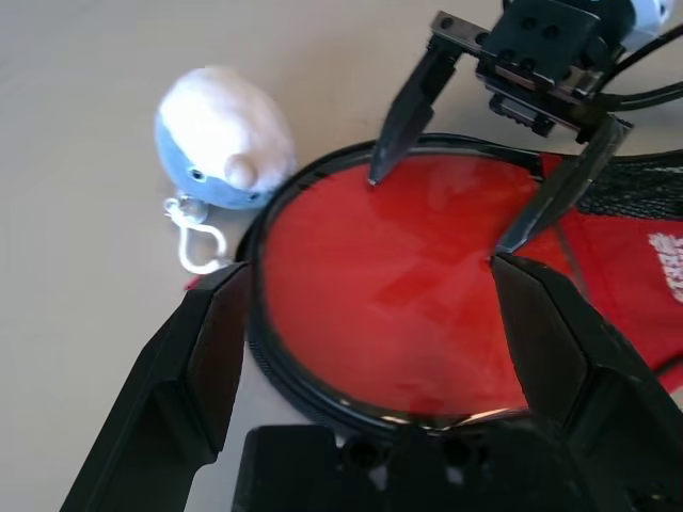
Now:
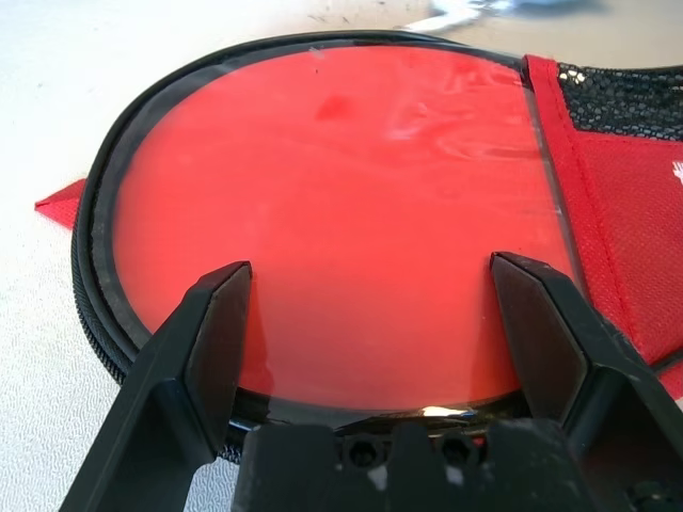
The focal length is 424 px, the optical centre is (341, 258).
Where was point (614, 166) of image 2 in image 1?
[608, 254]
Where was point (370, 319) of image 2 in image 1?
[459, 373]
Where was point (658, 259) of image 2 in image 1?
[646, 320]
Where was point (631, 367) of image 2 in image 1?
on the gripper
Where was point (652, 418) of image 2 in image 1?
on the gripper
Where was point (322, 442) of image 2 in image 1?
on the gripper
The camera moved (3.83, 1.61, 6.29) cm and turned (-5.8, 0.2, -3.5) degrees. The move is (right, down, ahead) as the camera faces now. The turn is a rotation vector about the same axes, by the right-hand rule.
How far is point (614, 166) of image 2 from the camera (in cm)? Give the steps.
Match in image 1: (608, 254)
Lens distortion: small
Corrected for the turn = (608, 254) rotated by (5.8, -0.2, 3.5) degrees = (608, 227)
Parallax in y = 227 − 166 = 61 px
Pixels from centre = 227 − 258 = -31 px
Depth = (focal length × move down − pixels from centre × move ahead) ÷ parallax = (424 × 1.61 − (-31) × 6.29) ÷ 61 = (682.64 − (-194.99)) ÷ 61 = 877.63 ÷ 61 = 14.4 cm
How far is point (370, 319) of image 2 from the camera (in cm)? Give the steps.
Match in image 1: (459, 373)
Lens distortion: small
Corrected for the turn = (459, 373) rotated by (5.8, -0.2, 3.5) degrees = (449, 335)
Parallax in x = 449 − 370 = 79 px
Pixels from centre = 449 − 341 = 108 px
Depth = (focal length × move right − pixels from centre × move ahead) ÷ parallax = (424 × 3.83 − 108 × 6.29) ÷ 79 = (1623.92 − 679.32) ÷ 79 = 944.6 ÷ 79 = 12.0 cm
